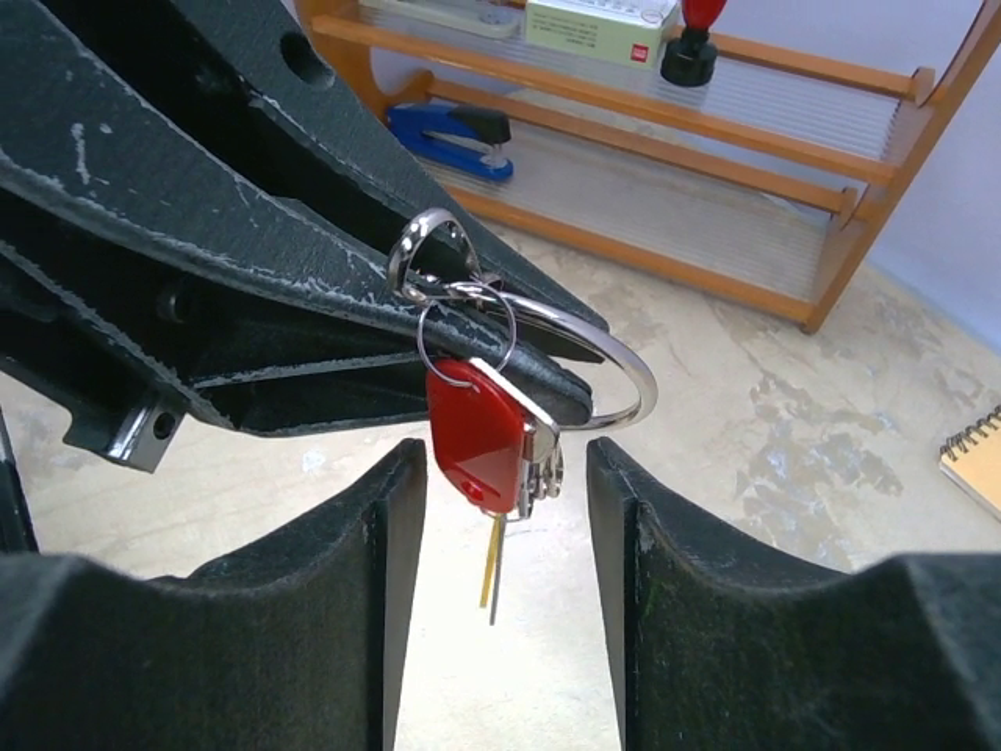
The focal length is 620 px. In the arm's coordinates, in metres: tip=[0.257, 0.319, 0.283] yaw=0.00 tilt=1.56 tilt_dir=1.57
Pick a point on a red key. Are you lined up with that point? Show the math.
Red key: at (477, 423)
Where the gripper would land if lowered vertically: (506, 448)
Gap right in the picture: about -0.005 m
Gap up in the picture: about -0.016 m, after correcting for the viewing angle (in raw pixels, the point is above the landing spot)
Picture right, in the arm's axes = (cos(yaw), sin(yaw)) = (cos(0.00), sin(0.00)) = (1.000, 0.000)
Picture up, in the arm's axes = (-sin(yaw), cos(yaw)) = (0.000, 1.000)
Move = gap right * picture right + gap up * picture up = -0.005 * (1.000, 0.000) + (-0.016) * (0.000, 1.000) = (-0.005, -0.016) m
Target = tip + move = (0.257, 0.319) + (-0.005, -0.016) = (0.252, 0.303) m
Distance to move = sqrt((-0.005)^2 + (-0.016)^2) = 0.017 m
Lined up (within 0.02 m)? 0.017 < 0.02, so yes
